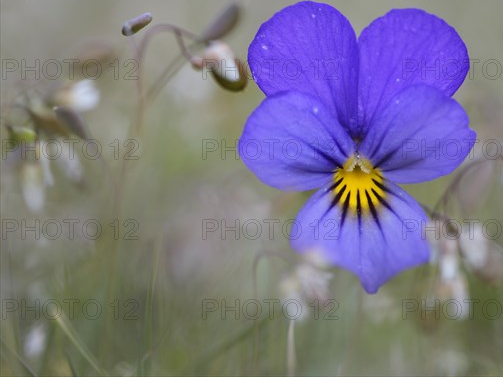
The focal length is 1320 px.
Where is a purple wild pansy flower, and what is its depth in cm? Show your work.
Position in the image: (357, 128)
Edges: (339, 12), (371, 292)
Size in the image = √((371 - 339)² + (292 - 12)²) = 282 px
True size ≈ 2.5 cm
Distance = focal length × true size / size in the image = 1320 × 2.5 / 282 = 11.7 cm
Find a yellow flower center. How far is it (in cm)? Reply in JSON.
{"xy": [358, 187], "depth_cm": 12.2}
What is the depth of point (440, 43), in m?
0.119
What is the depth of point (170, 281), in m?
0.153
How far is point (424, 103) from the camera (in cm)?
11.6
